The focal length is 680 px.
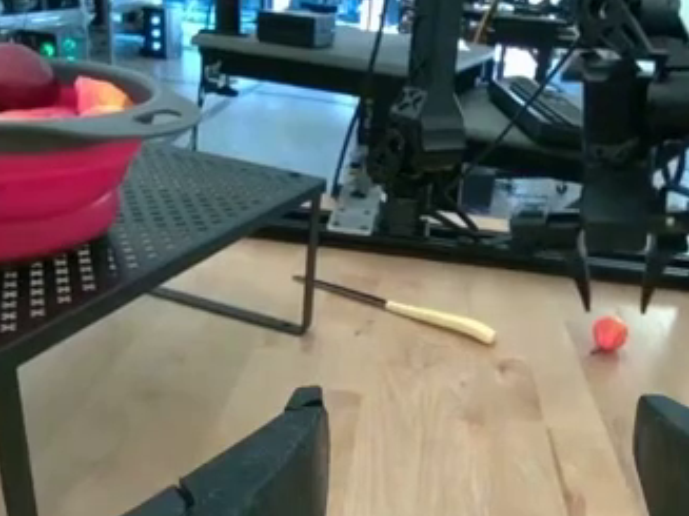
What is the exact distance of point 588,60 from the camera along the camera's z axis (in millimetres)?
518

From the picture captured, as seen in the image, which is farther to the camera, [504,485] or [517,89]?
[517,89]

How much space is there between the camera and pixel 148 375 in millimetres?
515

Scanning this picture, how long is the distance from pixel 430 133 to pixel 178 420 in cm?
40.4

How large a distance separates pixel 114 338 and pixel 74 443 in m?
0.135

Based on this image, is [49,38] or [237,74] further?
[49,38]

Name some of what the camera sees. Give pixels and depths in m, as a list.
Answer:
- orange fruit (607, 333): 0.594 m

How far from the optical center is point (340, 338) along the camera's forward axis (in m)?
0.589

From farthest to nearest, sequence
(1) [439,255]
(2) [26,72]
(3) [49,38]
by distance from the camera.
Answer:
(3) [49,38]
(1) [439,255]
(2) [26,72]

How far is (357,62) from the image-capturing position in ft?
3.877

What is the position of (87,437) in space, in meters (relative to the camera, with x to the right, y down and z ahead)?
(-0.163, 0.115, 0.446)

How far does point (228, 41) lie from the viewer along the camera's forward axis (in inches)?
49.09

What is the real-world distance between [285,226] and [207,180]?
27.3 cm

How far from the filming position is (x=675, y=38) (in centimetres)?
50.2

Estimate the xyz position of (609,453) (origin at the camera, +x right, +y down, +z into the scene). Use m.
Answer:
(0.189, 0.139, 0.460)

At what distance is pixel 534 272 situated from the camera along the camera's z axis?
753 mm

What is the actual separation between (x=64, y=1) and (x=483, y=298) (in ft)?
16.286

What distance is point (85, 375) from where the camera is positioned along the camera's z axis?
510mm
